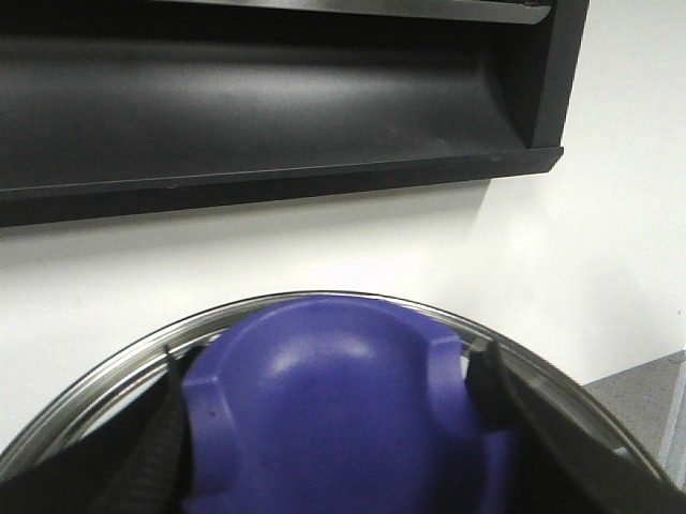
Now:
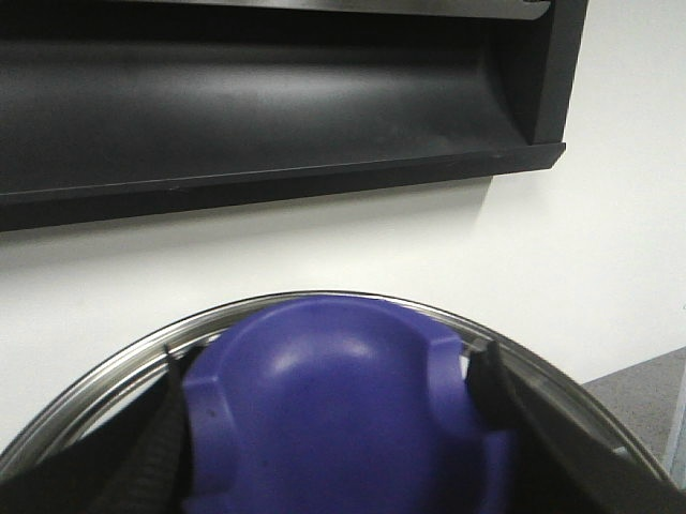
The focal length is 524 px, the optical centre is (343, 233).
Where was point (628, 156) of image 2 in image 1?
[626, 161]
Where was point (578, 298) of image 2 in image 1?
[574, 301]
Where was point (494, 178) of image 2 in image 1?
[492, 181]
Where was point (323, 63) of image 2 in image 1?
[323, 64]
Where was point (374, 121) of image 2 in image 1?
[373, 122]
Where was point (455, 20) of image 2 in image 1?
[455, 23]
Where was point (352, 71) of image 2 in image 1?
[351, 72]
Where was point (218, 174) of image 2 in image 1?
[216, 173]
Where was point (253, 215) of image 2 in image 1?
[251, 215]
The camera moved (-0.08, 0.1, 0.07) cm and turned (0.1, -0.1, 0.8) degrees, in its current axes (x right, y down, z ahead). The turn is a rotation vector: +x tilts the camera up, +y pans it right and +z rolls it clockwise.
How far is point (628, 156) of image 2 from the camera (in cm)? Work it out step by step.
Match in image 1: (626, 161)
Lens distortion: small
With the camera's turn undone = (626, 161) rotated by (-0.1, 0.1, -0.8) degrees = (626, 158)
Parallax in x = 626 - 628 = -2 px, too small to triangulate
Depth by eye ≈ 59.3 cm
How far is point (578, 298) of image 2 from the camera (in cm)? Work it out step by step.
Match in image 1: (574, 301)
Lens distortion: small
With the camera's turn undone = (574, 301) rotated by (-0.1, 0.1, -0.8) degrees = (576, 299)
Parallax in x = 576 - 578 = -2 px, too small to triangulate
Depth by eye ≈ 62.4 cm
